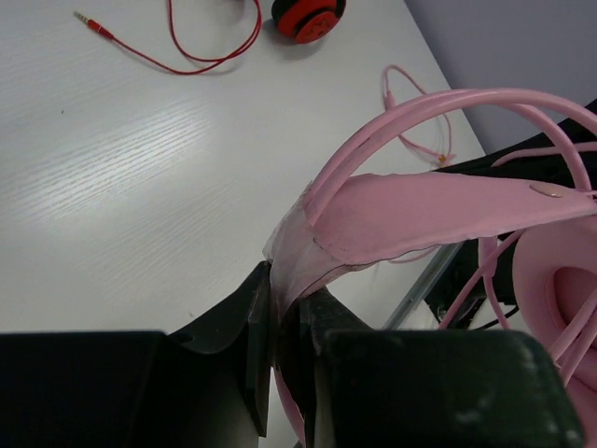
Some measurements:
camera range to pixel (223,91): 44 centimetres
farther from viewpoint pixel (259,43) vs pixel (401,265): pixel (401,265)
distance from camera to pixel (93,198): 34 centimetres
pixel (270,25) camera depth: 50 centimetres
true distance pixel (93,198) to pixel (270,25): 33 centimetres
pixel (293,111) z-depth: 49 centimetres
